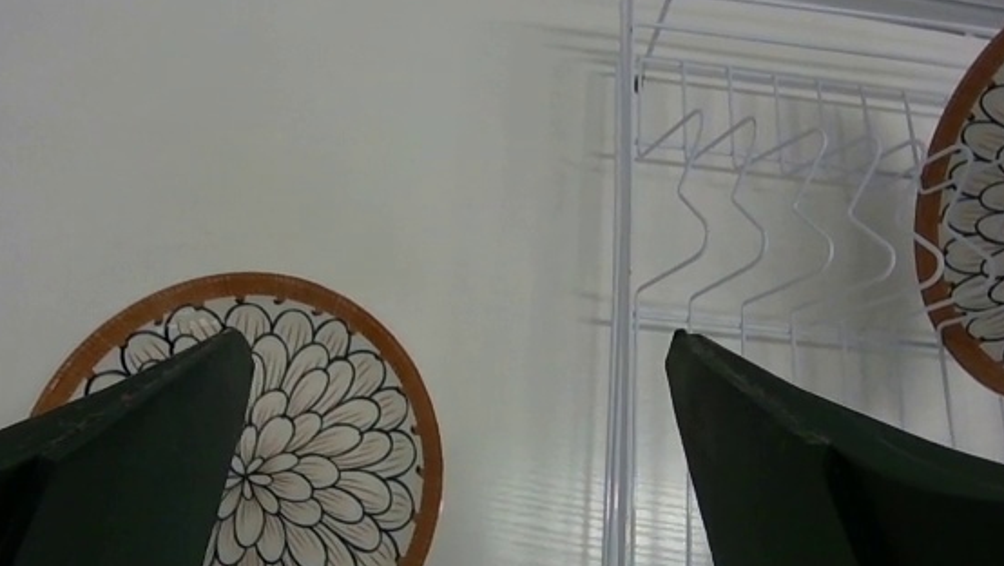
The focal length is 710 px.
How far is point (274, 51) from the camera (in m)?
0.464
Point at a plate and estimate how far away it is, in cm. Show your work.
Pixel: (990, 193)
Endpoints: (987, 48), (987, 385)
Apparent size = 385 - 48 = 337 px
True size: about 18.3 cm
Distance = focal length * true size / apparent size = 710 * 18.3 / 337 = 38.6 cm
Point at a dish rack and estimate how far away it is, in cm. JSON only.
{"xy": [789, 71], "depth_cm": 49.2}
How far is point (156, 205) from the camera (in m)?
0.420
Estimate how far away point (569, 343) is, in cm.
41.1
